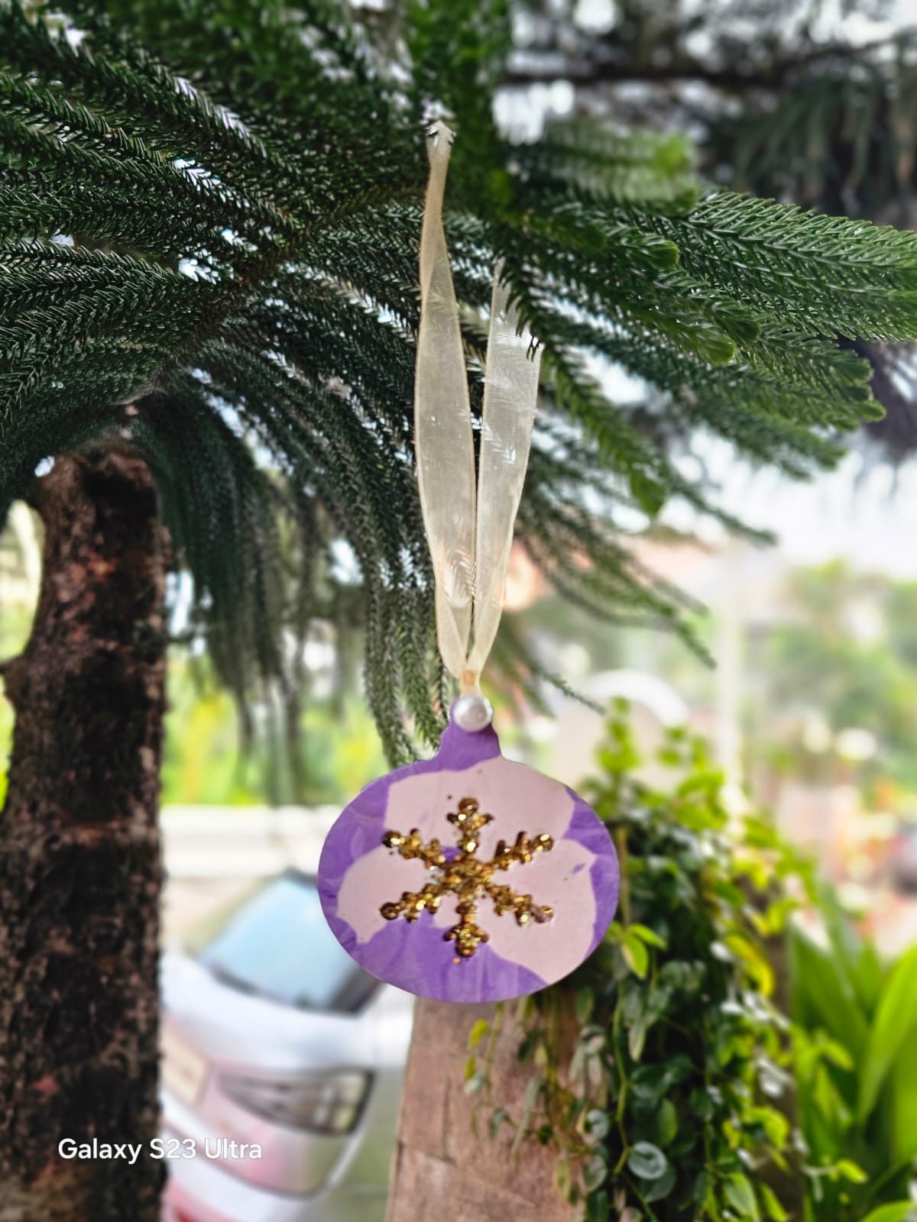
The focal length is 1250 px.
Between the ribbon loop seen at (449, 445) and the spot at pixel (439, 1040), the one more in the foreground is the ribbon loop seen at (449, 445).
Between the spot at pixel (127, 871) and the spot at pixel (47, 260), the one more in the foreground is the spot at pixel (47, 260).
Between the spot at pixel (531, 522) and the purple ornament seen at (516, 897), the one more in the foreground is the purple ornament seen at (516, 897).
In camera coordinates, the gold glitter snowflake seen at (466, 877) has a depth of 313 millimeters.
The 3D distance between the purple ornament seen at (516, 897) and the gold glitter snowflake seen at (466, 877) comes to 14 millimeters.
